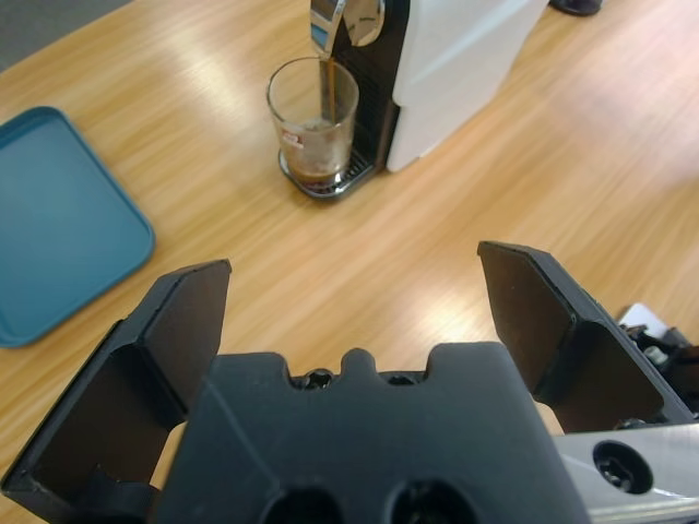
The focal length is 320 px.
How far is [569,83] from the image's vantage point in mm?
419

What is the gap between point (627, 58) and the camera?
1.454ft

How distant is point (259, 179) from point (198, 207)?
0.069 m

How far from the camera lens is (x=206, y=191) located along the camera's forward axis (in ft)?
1.110

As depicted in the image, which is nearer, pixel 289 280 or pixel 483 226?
pixel 289 280

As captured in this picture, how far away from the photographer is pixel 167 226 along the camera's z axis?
1.066 feet

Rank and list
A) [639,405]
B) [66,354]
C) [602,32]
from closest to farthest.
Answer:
[639,405] < [66,354] < [602,32]

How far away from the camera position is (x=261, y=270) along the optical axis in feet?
1.045

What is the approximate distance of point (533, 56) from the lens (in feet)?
1.405

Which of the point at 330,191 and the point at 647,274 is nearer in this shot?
the point at 330,191

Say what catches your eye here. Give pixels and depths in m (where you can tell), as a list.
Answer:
- coffee (324, 171): 0.298 m
- glass (314, 122)

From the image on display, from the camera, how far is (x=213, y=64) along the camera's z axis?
38.6 centimetres

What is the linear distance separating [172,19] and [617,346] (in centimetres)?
56.3

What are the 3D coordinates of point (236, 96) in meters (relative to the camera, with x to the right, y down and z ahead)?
(-0.139, -0.216, 0.375)

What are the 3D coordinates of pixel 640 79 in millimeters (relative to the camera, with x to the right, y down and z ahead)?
(393, -283, 433)

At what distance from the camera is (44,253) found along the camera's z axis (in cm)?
30.7

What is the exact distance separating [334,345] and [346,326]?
0.021 m

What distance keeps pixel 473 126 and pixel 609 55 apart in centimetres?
25.9
